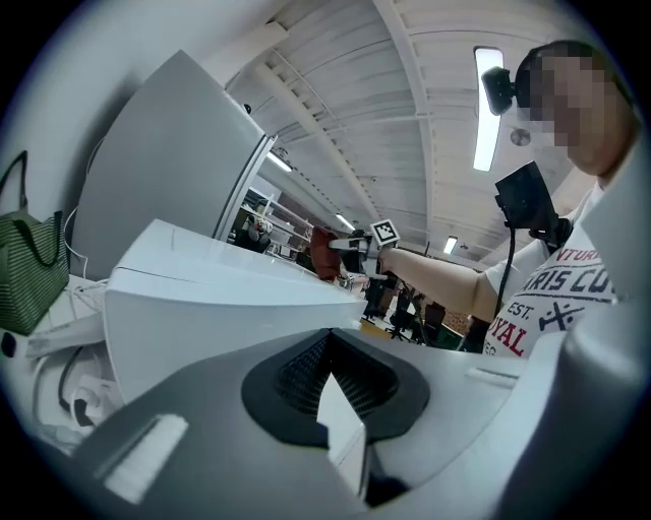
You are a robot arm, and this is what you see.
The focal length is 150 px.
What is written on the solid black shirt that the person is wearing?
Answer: The shirt is not solid black but white, and its printed lettering includes the letters "EST."
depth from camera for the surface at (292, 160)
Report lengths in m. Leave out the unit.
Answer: 3.18
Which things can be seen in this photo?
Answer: The photo shows a person in a printed shirt, a striped bag, white cables, ceiling lights, a large grey panel and a square black-and-white marker.
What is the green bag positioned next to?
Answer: The green bag is next to a large grey panel, on the left side of the scene.
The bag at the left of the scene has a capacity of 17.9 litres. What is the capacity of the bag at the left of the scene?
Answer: 17.9 litres
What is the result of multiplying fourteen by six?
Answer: Fourteen multiplied by six equals eighty-four.
